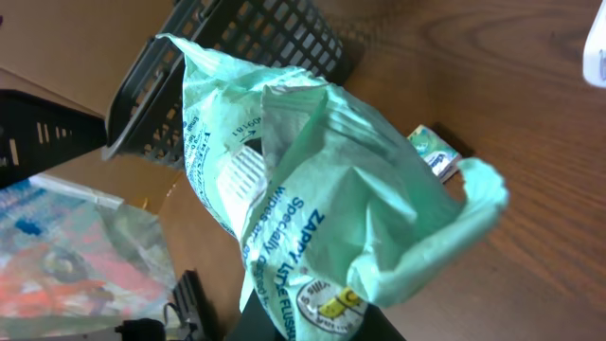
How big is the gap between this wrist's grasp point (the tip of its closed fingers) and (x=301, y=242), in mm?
38

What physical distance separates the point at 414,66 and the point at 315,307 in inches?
19.72

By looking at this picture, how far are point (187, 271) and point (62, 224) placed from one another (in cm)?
45.1

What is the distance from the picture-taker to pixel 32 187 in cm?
76.8

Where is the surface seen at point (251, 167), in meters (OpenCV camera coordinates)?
(-0.012, 0.000, 0.075)

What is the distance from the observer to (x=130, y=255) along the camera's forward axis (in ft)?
3.191

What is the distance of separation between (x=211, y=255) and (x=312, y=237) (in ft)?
2.124

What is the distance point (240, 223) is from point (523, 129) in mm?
386

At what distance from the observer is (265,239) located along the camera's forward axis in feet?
0.214

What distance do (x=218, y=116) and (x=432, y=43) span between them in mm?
495

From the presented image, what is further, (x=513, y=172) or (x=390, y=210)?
(x=513, y=172)

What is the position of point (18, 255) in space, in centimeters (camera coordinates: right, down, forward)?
(-75.9, 23.2, 82.0)

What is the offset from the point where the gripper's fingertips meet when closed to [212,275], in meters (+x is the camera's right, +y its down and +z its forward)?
(-0.179, 0.182, 0.533)

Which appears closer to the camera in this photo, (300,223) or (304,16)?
(300,223)

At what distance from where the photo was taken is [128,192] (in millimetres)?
892

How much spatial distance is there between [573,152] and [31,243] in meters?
1.149

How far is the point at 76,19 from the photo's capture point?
2.216ft

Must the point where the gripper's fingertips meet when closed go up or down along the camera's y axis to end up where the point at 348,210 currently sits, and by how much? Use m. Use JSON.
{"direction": "up", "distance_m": 0.026}

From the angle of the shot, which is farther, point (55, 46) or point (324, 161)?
point (55, 46)

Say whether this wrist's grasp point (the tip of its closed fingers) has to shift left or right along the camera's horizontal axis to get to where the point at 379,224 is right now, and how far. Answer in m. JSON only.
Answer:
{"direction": "right", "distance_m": 0.017}

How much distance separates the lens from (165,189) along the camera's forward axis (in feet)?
3.086

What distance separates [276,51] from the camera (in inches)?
18.99

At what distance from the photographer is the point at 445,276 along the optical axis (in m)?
0.336

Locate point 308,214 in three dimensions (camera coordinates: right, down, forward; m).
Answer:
(0.002, 0.009, 0.064)

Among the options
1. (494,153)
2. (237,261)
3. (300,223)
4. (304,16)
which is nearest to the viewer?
(300,223)

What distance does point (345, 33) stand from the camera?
662 mm

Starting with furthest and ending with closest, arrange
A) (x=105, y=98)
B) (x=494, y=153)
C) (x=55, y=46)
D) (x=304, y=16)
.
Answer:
(x=105, y=98) > (x=55, y=46) > (x=304, y=16) > (x=494, y=153)
